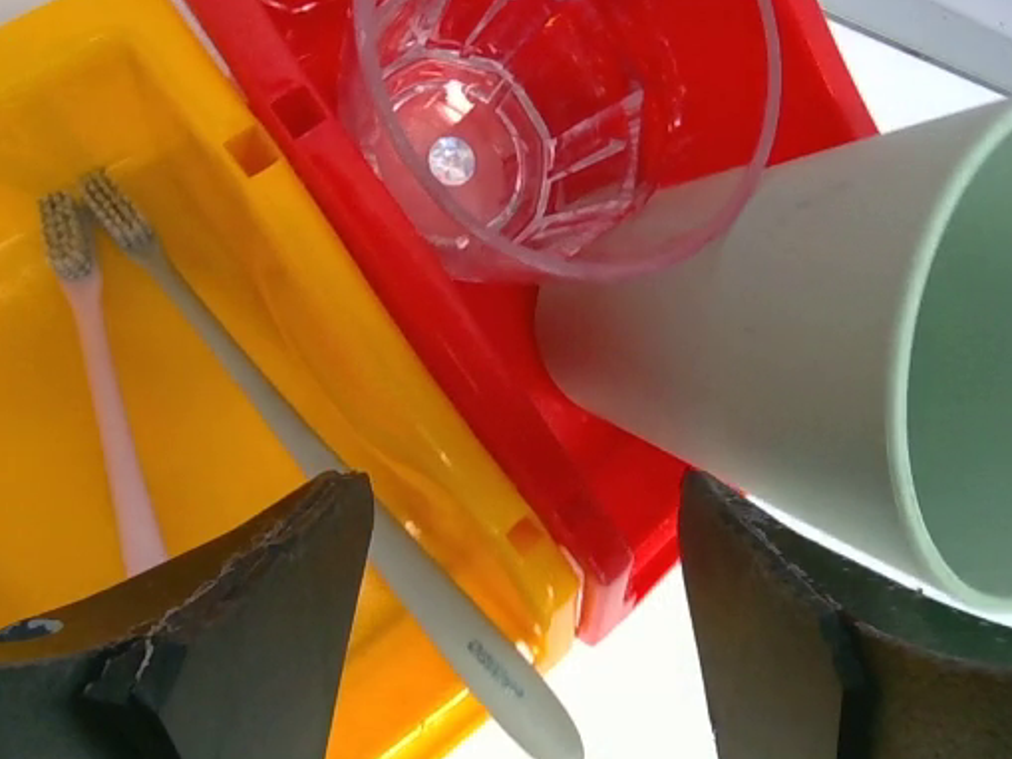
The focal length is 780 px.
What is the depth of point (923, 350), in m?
0.171
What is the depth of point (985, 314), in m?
0.163
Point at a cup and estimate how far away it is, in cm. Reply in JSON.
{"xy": [907, 356], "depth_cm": 10.9}
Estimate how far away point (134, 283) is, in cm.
18.7
